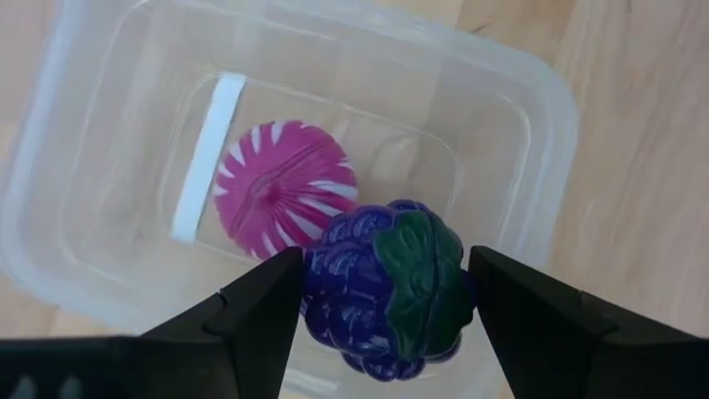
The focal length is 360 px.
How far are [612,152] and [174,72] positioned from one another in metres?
0.203

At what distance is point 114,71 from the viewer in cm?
16.9

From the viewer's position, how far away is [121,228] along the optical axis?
6.64 inches

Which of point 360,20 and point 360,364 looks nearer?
point 360,364

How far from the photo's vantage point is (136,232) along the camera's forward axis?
16.8cm

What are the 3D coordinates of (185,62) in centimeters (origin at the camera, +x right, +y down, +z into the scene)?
(-8.1, -6.6, 16.7)

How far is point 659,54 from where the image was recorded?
0.514ft

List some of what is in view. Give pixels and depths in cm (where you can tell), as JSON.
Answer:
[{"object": "clear tupperware", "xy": [521, 100]}, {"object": "dark blue-purple berry fruit", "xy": [391, 288], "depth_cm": 8.9}, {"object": "magenta white-striped fruit", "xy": [283, 188], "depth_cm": 12.9}]

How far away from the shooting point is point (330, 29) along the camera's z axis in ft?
0.537

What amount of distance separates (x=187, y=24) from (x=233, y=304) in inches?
6.04

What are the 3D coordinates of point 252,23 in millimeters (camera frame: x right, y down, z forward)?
(-49, -83, 166)

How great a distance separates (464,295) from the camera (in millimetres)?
96

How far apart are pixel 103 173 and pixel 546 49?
0.213 meters

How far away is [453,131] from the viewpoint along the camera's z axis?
0.161 meters

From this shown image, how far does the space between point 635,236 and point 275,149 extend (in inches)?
6.26

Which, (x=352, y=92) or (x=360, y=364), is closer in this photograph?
(x=360, y=364)

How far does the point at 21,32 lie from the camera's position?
0.171m

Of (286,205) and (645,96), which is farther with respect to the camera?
(645,96)
